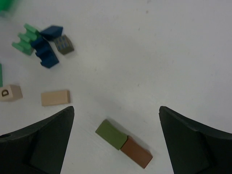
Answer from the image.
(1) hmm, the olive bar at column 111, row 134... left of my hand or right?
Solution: left
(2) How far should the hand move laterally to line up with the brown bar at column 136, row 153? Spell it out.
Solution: right by three centimetres
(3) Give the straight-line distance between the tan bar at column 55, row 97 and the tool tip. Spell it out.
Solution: twenty-one centimetres
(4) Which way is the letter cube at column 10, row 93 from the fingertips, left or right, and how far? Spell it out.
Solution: left by twenty-three centimetres
